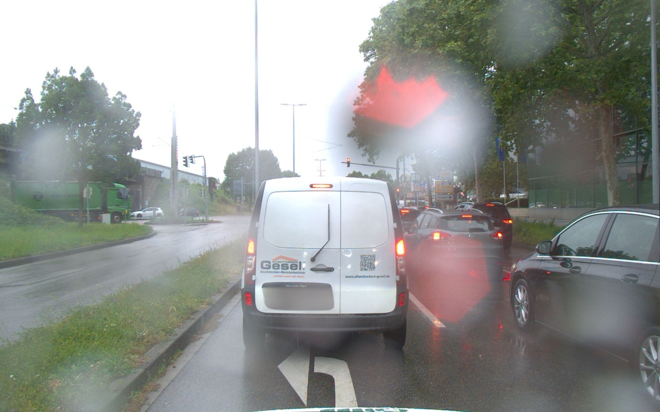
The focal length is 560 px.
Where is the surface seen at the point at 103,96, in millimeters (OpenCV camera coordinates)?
(-12955, -5636, 31012)

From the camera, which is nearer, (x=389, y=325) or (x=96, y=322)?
(x=389, y=325)

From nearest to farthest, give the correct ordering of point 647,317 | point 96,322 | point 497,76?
1. point 647,317
2. point 96,322
3. point 497,76

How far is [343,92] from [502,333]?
7.30 metres

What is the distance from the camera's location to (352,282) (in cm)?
548

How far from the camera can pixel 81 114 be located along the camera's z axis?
30831 mm

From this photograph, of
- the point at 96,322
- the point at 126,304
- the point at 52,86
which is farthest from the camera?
the point at 52,86

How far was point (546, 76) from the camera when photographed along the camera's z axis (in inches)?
864

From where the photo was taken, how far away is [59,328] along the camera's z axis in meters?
5.98

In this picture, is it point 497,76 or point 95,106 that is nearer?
point 497,76

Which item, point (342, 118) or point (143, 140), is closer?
point (342, 118)

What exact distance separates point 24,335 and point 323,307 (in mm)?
3551

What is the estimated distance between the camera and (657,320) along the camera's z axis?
4.45m

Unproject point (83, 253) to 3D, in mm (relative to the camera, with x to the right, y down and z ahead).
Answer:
(-9716, 1870, 21419)

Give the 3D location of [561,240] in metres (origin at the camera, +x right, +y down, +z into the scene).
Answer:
(2.52, 0.40, 6.19)

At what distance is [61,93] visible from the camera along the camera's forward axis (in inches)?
1208

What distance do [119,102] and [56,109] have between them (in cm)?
324

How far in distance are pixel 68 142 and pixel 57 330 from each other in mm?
32310

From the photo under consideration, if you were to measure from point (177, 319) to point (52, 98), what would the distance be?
1103 inches

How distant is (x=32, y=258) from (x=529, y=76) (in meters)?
19.7

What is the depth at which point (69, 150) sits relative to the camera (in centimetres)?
3491

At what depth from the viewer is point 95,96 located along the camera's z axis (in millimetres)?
30961

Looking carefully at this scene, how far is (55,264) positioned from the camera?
20079mm
